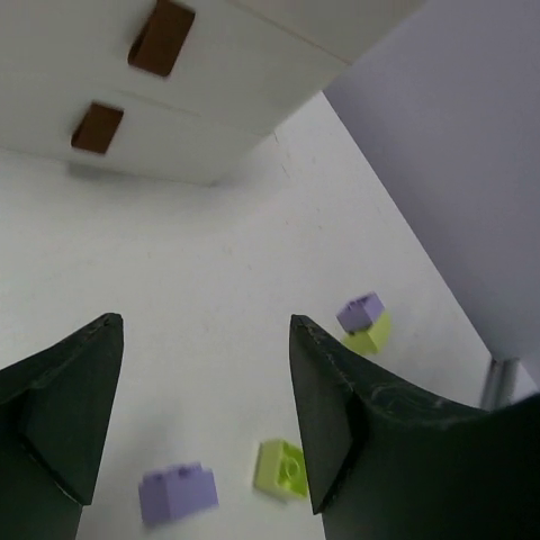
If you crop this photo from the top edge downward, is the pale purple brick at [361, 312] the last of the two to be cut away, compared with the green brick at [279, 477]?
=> no
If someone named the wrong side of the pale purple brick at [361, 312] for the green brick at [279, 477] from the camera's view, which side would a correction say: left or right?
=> left
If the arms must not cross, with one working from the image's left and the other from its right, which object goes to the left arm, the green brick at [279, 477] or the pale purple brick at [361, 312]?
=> the green brick
